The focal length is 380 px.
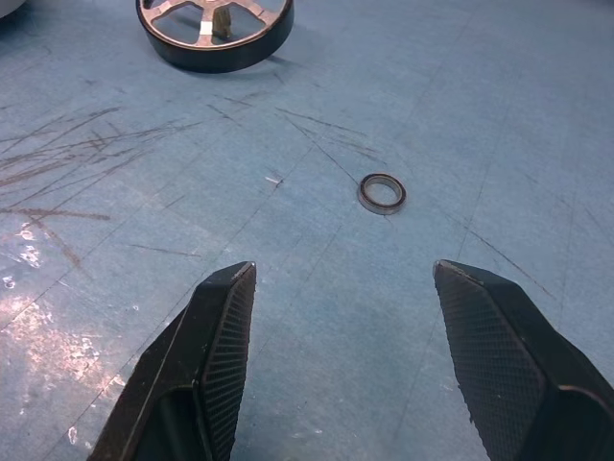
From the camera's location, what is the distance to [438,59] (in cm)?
24.1

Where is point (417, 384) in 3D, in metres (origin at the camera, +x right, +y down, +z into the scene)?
(0.038, 0.050, 0.121)

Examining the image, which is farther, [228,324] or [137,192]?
[137,192]

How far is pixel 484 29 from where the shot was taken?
11.08 inches

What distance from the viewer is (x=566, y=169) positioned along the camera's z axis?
7.62 inches

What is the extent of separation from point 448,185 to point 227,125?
10.8 cm

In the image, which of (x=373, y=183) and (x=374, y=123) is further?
(x=374, y=123)

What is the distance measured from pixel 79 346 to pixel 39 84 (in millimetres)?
138

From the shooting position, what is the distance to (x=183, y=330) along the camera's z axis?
7.1 cm

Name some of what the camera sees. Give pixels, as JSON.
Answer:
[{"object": "small ring", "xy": [383, 192]}]

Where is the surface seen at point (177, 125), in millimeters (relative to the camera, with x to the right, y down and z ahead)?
(-58, -49, 177)

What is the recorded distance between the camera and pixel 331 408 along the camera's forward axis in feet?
0.374

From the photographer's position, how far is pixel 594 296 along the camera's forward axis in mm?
151

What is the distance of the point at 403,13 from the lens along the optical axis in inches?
10.93

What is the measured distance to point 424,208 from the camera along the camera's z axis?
6.50 inches

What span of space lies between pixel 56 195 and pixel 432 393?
155mm

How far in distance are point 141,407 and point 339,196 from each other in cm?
12.1

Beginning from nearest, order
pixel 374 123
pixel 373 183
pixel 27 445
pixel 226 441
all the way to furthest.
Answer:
pixel 226 441 < pixel 27 445 < pixel 373 183 < pixel 374 123
